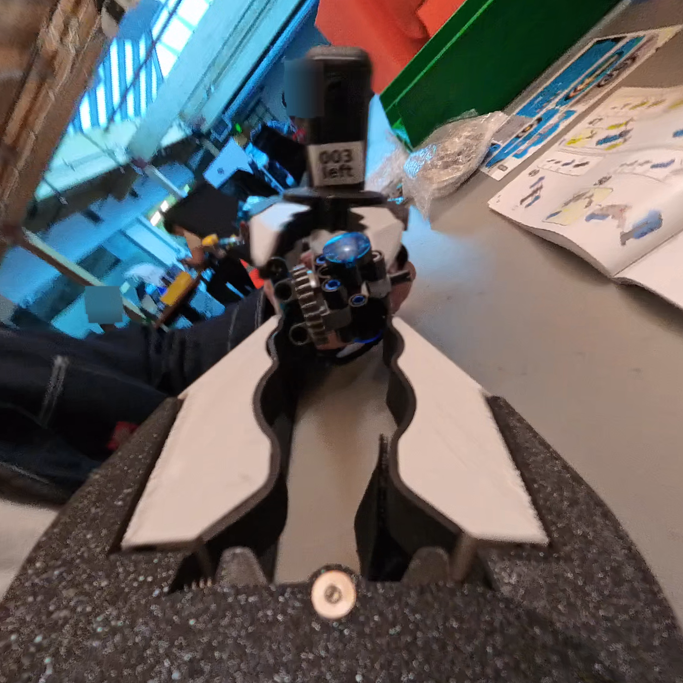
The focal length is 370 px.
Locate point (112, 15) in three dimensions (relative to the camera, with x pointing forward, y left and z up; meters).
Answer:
(3.799, 2.256, 3.202)

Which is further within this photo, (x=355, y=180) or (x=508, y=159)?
(x=508, y=159)

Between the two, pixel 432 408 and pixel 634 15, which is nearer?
pixel 432 408

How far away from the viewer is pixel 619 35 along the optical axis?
388mm

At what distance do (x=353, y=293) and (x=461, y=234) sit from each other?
0.904ft

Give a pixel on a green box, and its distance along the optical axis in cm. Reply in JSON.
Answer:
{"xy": [495, 37], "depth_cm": 44.4}

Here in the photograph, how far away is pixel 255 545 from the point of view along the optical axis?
0.233ft

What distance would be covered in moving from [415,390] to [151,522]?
2.51 inches

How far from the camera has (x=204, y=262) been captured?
3407mm

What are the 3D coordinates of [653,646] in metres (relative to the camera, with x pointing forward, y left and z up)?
(0.048, -0.042, -0.041)

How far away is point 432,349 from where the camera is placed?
112mm

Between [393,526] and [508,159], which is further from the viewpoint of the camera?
[508,159]

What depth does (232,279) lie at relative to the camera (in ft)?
12.033

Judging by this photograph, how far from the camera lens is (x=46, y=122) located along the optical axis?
445.4 centimetres

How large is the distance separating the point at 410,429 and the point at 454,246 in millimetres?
315

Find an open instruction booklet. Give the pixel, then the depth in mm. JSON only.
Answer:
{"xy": [663, 181], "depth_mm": 205}

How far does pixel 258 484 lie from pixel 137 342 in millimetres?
470

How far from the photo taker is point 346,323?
0.429 feet

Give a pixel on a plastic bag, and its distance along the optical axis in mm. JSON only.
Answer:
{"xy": [447, 157], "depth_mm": 415}

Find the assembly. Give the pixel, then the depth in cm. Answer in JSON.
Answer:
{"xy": [336, 297], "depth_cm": 12.5}

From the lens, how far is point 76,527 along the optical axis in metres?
0.062

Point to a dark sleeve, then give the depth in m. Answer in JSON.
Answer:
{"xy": [15, 383], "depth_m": 0.354}
